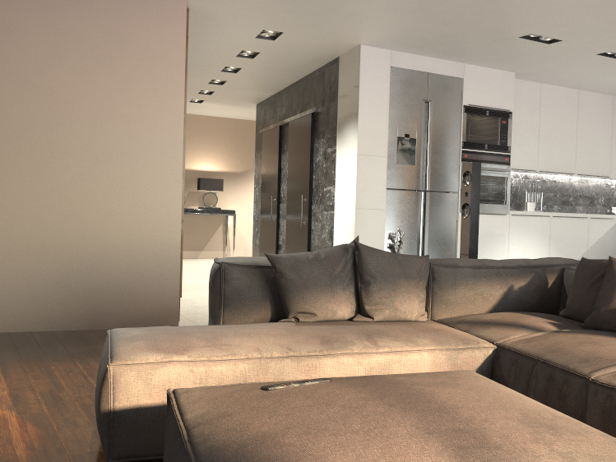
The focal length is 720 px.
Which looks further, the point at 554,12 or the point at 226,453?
the point at 554,12

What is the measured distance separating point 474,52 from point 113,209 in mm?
3557

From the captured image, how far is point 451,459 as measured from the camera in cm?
154

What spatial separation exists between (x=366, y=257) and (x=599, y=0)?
290 centimetres

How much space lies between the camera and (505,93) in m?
7.55

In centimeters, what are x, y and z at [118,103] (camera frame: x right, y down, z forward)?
(-136, -94, 561)

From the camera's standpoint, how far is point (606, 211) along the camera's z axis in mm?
9071

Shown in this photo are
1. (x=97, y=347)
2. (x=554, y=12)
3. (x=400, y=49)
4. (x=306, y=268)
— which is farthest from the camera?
(x=400, y=49)

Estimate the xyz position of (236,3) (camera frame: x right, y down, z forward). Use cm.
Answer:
(-54, -175, 575)

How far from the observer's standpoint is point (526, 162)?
804 centimetres

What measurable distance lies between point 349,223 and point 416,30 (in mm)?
1932

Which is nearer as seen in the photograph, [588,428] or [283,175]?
[588,428]

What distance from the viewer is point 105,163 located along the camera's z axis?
5.60 meters

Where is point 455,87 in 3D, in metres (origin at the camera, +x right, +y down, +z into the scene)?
(1.50, -1.47, 7.29)

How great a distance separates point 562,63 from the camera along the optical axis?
6996 mm

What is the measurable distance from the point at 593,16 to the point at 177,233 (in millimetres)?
3590

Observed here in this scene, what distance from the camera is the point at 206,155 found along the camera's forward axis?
13.2 meters

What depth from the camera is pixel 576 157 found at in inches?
330

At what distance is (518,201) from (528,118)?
3.36ft

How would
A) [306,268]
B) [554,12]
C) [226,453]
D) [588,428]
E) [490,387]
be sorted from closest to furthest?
[226,453]
[588,428]
[490,387]
[306,268]
[554,12]

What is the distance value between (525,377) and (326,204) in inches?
200

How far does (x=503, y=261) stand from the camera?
3.96 metres

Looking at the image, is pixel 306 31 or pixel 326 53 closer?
pixel 306 31
